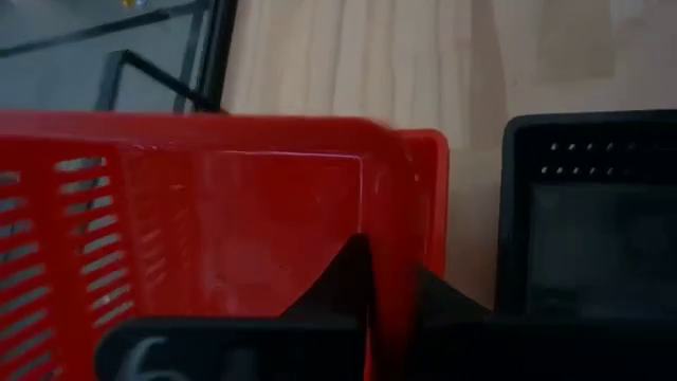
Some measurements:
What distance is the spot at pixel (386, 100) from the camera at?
approx. 290mm
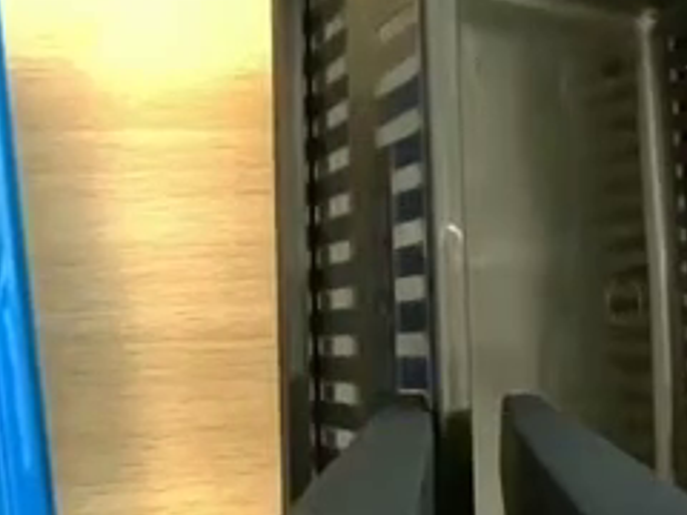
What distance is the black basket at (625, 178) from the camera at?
approx. 212mm
